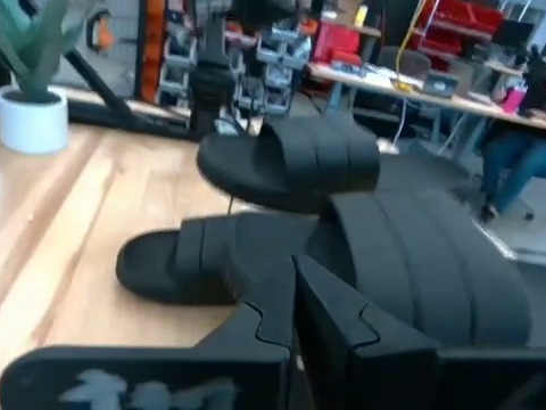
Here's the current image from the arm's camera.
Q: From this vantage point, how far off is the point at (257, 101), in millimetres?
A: Roughly 2150 millimetres.
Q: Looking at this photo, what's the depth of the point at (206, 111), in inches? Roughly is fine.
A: The point at (206, 111) sits about 27 inches away.
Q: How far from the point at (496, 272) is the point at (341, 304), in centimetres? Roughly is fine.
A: 12 centimetres or so.
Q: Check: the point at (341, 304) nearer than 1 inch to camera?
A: no
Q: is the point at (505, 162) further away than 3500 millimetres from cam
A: no
